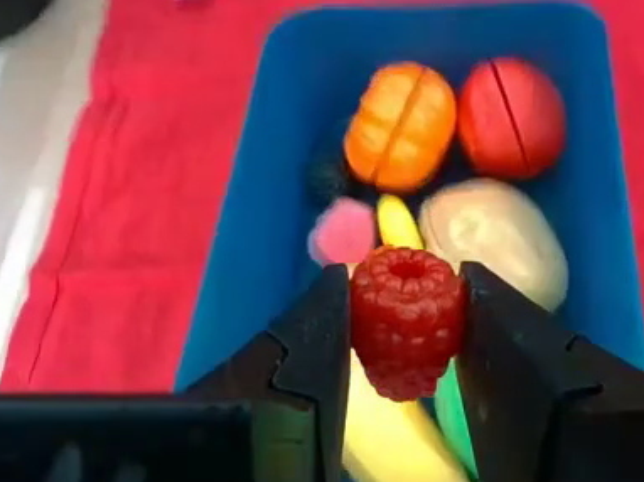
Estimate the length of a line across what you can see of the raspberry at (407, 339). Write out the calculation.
Actual size ≈ 2.6 cm
Opposite edges: (407, 248), (407, 400)
Apparent size = 400 - 248 = 152 px
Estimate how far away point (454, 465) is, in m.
0.154
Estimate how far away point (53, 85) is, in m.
0.321
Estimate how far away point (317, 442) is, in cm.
6.4
